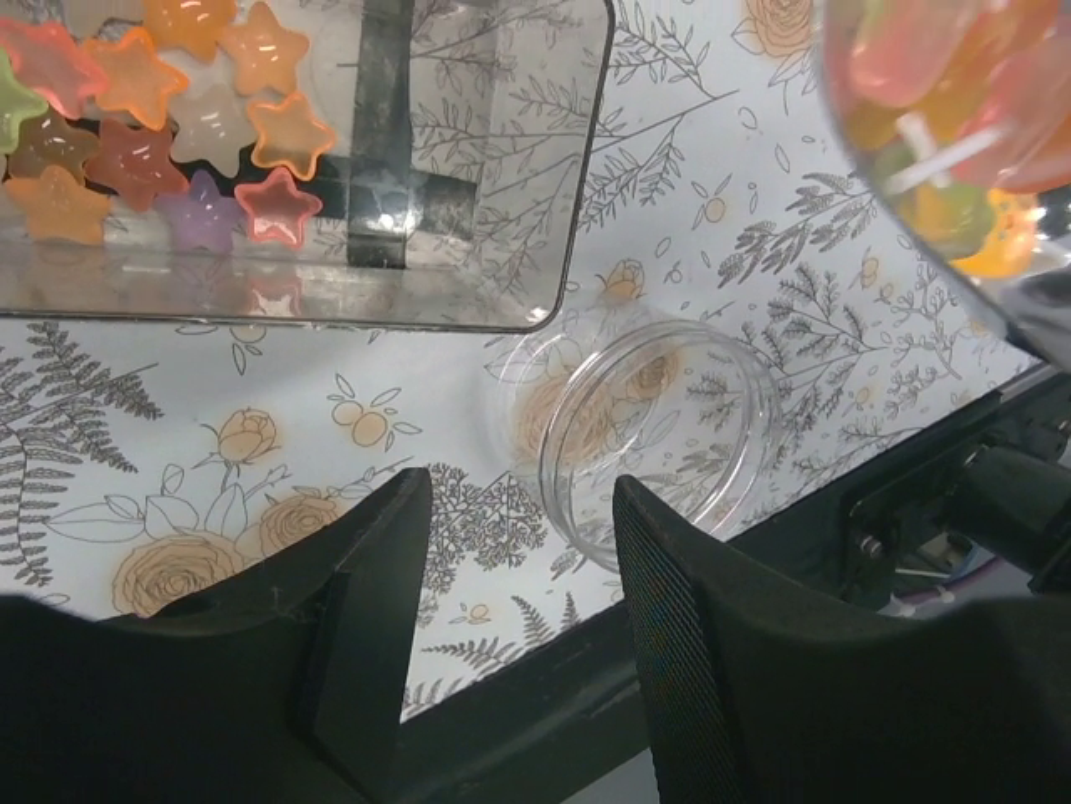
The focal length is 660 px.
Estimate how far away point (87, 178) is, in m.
0.16
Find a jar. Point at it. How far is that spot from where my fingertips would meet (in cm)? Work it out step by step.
Where the fingertips would meet: pixel (516, 487), depth ≈ 14.9 cm
Jar: pixel (623, 389), depth ≈ 26.3 cm
Ahead = object depth − fingertip depth = 26.3 − 14.9 = 11.4 cm
Right of the fingertips ≈ 4.2 cm
Down from the fingertips ≈ -2.5 cm
Distance = √(ahead² + right² + down²) = √(11.4² + 4.2² + (-2.5)²) = 12.4 cm
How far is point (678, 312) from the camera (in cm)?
25.9
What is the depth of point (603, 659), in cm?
32.7
